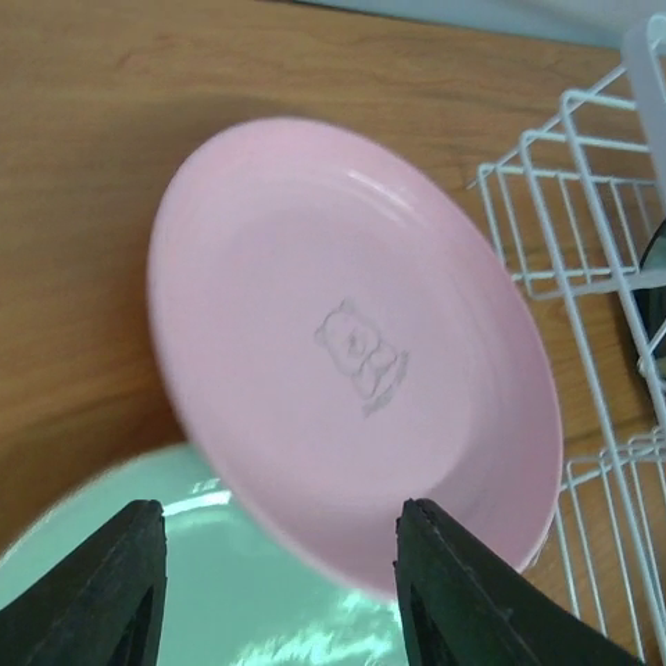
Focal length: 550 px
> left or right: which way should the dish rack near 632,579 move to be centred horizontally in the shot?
left
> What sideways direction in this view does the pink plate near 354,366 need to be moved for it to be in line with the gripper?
left
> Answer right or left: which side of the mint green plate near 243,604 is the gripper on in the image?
right
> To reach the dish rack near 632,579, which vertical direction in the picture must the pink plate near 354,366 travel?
down
